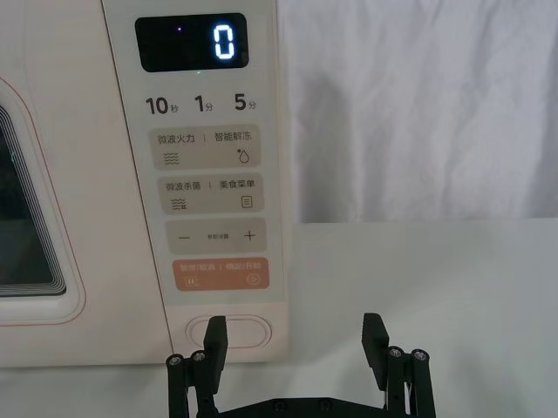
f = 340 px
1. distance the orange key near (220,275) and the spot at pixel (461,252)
12.3 in
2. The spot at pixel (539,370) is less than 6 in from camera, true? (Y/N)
N
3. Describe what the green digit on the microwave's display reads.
The digit on the display is white rather than green, and it reads 0.
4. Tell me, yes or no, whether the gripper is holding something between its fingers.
No, it's empty.
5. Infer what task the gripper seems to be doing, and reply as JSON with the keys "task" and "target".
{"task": "operating the microwave, possibly by pressing a button", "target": "microwave control panel"}
